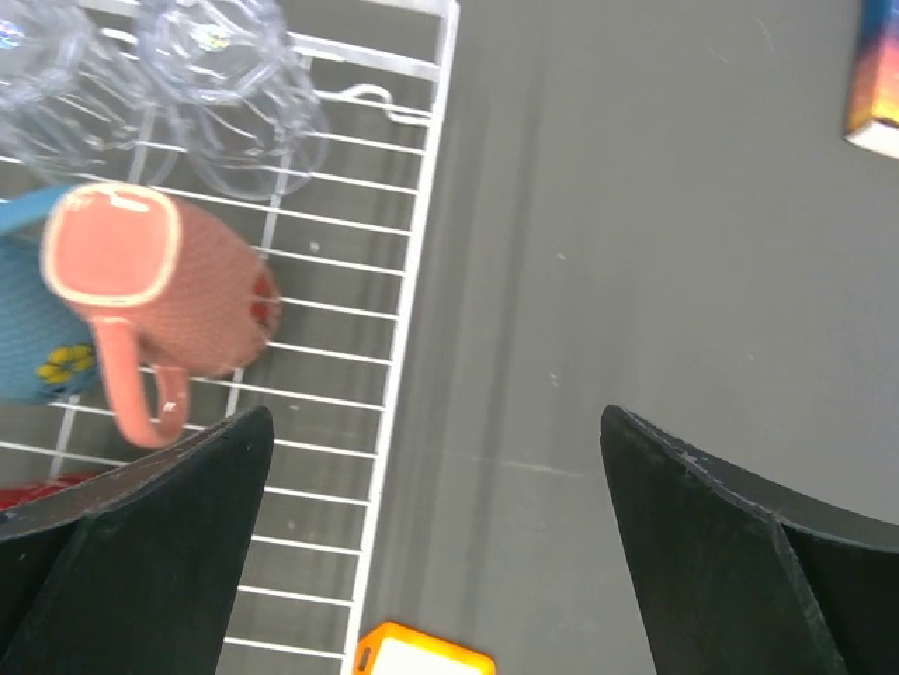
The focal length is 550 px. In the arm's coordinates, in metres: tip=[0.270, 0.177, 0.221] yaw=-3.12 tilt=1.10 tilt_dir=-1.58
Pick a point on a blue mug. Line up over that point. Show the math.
Blue mug: at (35, 331)
Going straight down, the gripper lands at: (415, 446)
Offset right in the picture ~ -0.173 m
Offset up in the picture ~ 0.044 m
Picture right, in the arm's axes = (cos(yaw), sin(yaw)) = (cos(-3.12), sin(-3.12)) = (-1.000, -0.022)
Picture up, in the arm's axes = (-sin(yaw), cos(yaw)) = (0.022, -1.000)
Move = offset right * picture right + offset up * picture up = -0.173 * (-1.000, -0.022) + 0.044 * (0.022, -1.000) = (0.174, -0.040) m
Target = tip + move = (0.270, 0.177) + (0.174, -0.040) = (0.444, 0.137) m
Distance to move = sqrt(0.174**2 + (-0.040)**2) = 0.179 m
Lined up to begin with (within 0.02 m)? 0.179 >= 0.02, so no
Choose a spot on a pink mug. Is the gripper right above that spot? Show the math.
Pink mug: at (155, 288)
Going straight down, the gripper lands at: (415, 446)
Offset right in the picture ~ -0.105 m
Offset up in the picture ~ 0.052 m
Picture right, in the arm's axes = (cos(yaw), sin(yaw)) = (cos(-3.12), sin(-3.12)) = (-1.000, -0.022)
Picture up, in the arm's axes = (-sin(yaw), cos(yaw)) = (0.022, -1.000)
Move = offset right * picture right + offset up * picture up = -0.105 * (-1.000, -0.022) + 0.052 * (0.022, -1.000) = (0.106, -0.050) m
Target = tip + move = (0.270, 0.177) + (0.106, -0.050) = (0.376, 0.127) m
Distance to move = sqrt(0.106**2 + (-0.050)**2) = 0.117 m
Lined up (within 0.02 m)? 0.117 >= 0.02, so no
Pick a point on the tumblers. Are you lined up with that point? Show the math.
Tumblers: at (211, 71)
Going straight down, the gripper lands at: (415, 446)
Offset right in the picture ~ -0.101 m
Offset up in the picture ~ 0.163 m
Picture right, in the arm's axes = (cos(yaw), sin(yaw)) = (cos(-3.12), sin(-3.12)) = (-1.000, -0.022)
Picture up, in the arm's axes = (-sin(yaw), cos(yaw)) = (0.022, -1.000)
Move = offset right * picture right + offset up * picture up = -0.101 * (-1.000, -0.022) + 0.163 * (0.022, -1.000) = (0.105, -0.161) m
Target = tip + move = (0.270, 0.177) + (0.105, -0.161) = (0.375, 0.016) m
Distance to move = sqrt(0.105**2 + (-0.161)**2) = 0.192 m
Lined up (within 0.02 m)? 0.192 >= 0.02, so no
